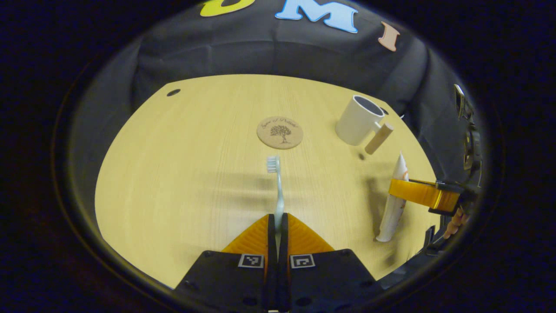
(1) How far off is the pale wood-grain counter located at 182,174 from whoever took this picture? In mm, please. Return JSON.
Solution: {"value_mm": 210}
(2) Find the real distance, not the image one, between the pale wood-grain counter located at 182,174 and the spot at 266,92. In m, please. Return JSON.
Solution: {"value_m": 0.36}
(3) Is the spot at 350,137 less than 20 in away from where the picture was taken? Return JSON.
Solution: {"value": true}
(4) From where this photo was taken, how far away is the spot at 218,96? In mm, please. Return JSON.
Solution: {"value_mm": 364}
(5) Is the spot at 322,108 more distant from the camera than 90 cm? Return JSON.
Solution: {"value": false}
